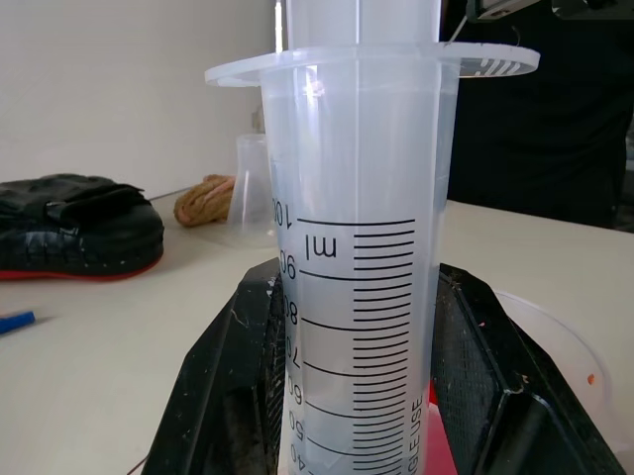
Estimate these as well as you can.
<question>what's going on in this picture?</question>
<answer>a black gripper is holding a clear plastic syringe with its markings upside down over a pale table, with a black padded item, a tan bundle and a clear cup in the background.</answer>
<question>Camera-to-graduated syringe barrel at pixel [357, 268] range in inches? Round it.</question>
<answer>approximately 3 inches</answer>
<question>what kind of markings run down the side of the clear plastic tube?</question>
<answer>black graduation lines and numbers</answer>
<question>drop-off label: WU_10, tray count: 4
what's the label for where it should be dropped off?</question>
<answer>WU_10</answer>
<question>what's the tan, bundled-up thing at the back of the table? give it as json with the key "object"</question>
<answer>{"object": "bundle of rope or cord"}</answer>
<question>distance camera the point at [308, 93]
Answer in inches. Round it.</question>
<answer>approximately 3 inches</answer>
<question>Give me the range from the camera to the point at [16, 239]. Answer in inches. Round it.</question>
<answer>approximately 15 inches</answer>
